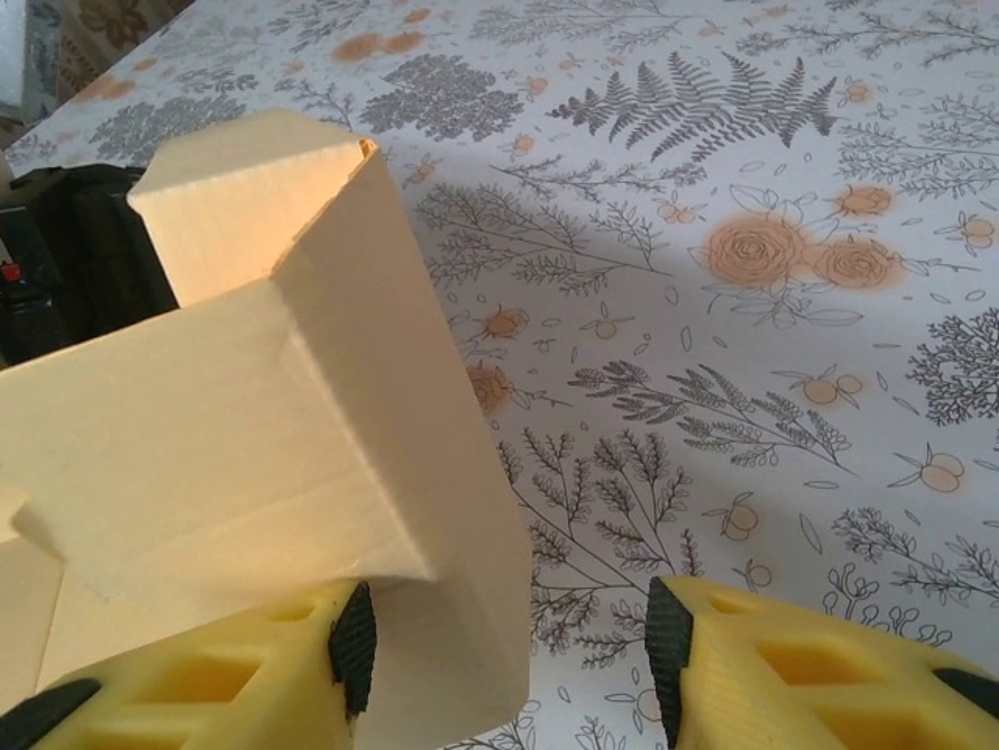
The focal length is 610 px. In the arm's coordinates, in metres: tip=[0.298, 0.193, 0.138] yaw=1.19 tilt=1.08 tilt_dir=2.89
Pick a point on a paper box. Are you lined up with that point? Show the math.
Paper box: pixel (275, 438)
Spot straight below the gripper: (602, 712)
Error right in the image ≈ -0.021 m
Error up in the image ≈ 0.011 m
Image right, in the arm's axes = (cos(yaw), sin(yaw)) = (cos(1.19), sin(1.19)) = (0.372, 0.928)
Image up, in the arm's axes = (-sin(yaw), cos(yaw)) = (-0.928, 0.372)
Move = error right * image right + error up * image up = -0.021 * (0.372, 0.928) + 0.011 * (-0.928, 0.372) = (-0.018, -0.015) m
Target = tip + move = (0.298, 0.193) + (-0.018, -0.015) = (0.280, 0.178) m
Length of the move = sqrt((-0.018)^2 + (-0.015)^2) = 0.023 m
Lined up (within 0.02 m)? 0.023 >= 0.02, so no
